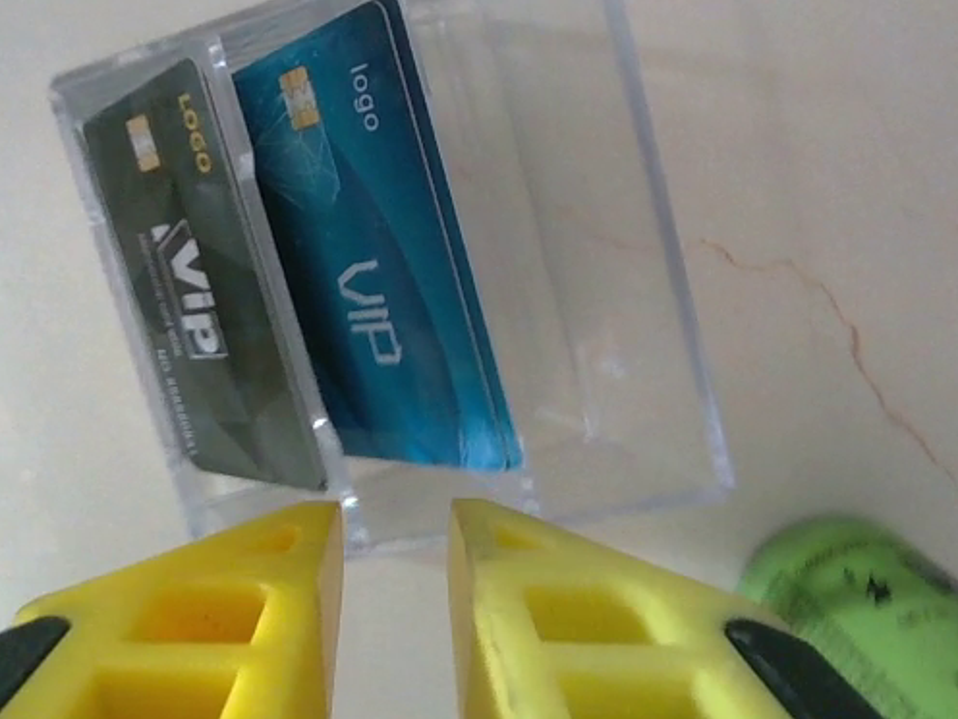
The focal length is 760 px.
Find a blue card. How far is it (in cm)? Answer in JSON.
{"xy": [373, 248], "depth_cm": 14.0}
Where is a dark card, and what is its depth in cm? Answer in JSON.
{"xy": [188, 296], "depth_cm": 16.1}
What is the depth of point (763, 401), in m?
0.190
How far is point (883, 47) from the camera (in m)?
0.179
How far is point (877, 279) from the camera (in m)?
0.186
